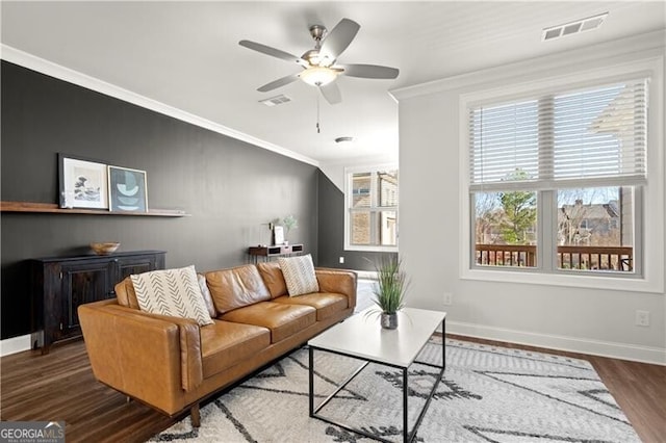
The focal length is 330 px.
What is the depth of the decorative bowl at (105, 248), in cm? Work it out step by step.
Opposite edges: (90, 246), (120, 245)
Real size ≈ 31.2 cm
Size in the image = sqrt((120 - 90)^2 + (246 - 245)^2) = 30 px
Distance = focal length * real size / size in the image = 330 * 31.2 / 30 = 343.2 cm
